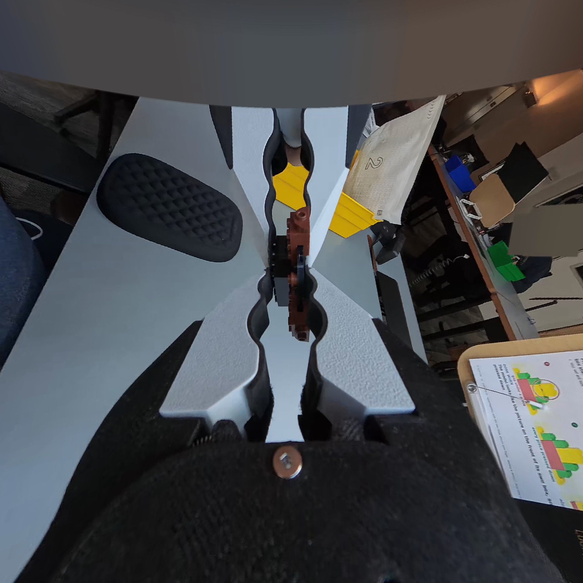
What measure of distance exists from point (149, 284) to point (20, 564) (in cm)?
23.6

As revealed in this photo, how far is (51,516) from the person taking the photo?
0.189 meters

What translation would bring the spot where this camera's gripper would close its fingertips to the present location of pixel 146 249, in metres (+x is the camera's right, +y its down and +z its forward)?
(-0.182, -0.040, 0.155)

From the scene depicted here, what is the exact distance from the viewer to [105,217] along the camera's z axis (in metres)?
0.293

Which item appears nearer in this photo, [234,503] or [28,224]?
[234,503]

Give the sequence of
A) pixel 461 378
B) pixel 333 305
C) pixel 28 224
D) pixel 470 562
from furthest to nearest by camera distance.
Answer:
pixel 461 378
pixel 28 224
pixel 333 305
pixel 470 562

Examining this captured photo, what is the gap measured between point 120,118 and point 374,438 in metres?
1.613

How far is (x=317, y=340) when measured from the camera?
0.304 feet

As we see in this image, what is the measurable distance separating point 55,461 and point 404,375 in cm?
28.4

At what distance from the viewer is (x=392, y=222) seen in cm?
51.2

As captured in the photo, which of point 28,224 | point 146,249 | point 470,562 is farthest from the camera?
point 28,224

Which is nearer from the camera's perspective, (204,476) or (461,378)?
(204,476)

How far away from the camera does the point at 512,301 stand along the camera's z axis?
1.679m

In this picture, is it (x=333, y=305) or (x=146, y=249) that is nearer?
(x=333, y=305)

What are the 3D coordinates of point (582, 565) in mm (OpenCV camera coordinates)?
(291, 275, 245)

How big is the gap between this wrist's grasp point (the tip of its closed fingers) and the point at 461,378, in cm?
46.6

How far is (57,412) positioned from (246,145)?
0.874ft

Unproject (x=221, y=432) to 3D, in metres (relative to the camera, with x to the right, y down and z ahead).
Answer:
(-0.017, 0.033, 0.058)

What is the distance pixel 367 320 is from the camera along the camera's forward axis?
94 mm

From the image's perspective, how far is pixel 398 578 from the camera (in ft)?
0.122

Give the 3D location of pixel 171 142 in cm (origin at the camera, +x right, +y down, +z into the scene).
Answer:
(-19.4, -24.0, 39.5)

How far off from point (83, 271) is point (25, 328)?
71 mm

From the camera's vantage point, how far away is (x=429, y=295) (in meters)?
2.469

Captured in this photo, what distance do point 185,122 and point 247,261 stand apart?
275mm

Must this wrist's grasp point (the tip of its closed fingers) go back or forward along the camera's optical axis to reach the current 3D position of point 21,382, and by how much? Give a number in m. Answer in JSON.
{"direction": "forward", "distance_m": 0.051}

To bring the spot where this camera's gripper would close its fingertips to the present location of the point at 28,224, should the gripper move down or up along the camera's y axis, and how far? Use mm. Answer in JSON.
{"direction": "up", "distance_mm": 79}

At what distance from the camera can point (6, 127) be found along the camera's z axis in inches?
12.72
